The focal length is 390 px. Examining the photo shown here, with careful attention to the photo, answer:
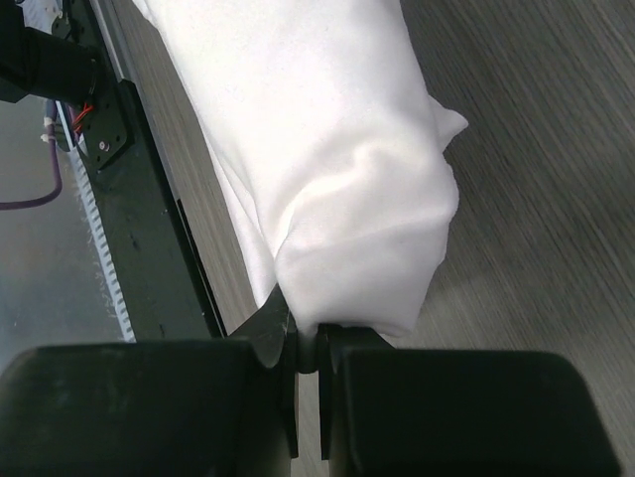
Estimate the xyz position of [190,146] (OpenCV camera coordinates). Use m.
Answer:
(-0.119, -0.085, 0.359)

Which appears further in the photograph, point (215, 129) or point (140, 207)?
point (140, 207)

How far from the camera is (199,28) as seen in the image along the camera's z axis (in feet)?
0.37

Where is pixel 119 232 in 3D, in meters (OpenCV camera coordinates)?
(-0.214, -0.007, 0.415)

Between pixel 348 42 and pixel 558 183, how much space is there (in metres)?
0.17

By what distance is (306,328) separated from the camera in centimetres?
9.5

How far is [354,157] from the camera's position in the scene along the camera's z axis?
0.334ft

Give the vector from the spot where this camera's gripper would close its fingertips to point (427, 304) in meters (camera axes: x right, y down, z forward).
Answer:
(0.073, 0.025, 0.103)

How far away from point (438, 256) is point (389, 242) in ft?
0.05

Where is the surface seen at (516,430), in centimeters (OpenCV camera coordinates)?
(1.5, 1.5, 3.0)

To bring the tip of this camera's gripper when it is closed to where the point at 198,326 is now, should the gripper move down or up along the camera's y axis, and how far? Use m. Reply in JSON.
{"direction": "down", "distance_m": 0.064}

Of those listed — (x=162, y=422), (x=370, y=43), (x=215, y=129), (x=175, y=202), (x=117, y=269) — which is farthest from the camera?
(x=117, y=269)

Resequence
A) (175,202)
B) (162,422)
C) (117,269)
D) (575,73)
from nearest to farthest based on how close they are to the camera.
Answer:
(162,422)
(575,73)
(175,202)
(117,269)

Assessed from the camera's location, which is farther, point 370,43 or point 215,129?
point 215,129

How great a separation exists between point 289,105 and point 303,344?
0.206 ft

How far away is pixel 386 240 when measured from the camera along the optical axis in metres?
0.10

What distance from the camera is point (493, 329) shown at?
0.763 feet

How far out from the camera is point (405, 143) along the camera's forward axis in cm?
10.0

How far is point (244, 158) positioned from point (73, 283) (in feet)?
1.49

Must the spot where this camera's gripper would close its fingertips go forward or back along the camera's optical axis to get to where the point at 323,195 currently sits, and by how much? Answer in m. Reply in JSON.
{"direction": "back", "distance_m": 0.046}

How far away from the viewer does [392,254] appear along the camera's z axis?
9.8 centimetres

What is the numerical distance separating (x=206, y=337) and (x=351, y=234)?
29.5cm

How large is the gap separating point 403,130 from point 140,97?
37.7 centimetres

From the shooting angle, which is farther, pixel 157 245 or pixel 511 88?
pixel 157 245

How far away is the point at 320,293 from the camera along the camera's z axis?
9.3cm

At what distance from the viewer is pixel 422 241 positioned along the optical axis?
3.99 inches

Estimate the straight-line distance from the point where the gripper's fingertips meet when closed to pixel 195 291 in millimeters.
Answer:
242
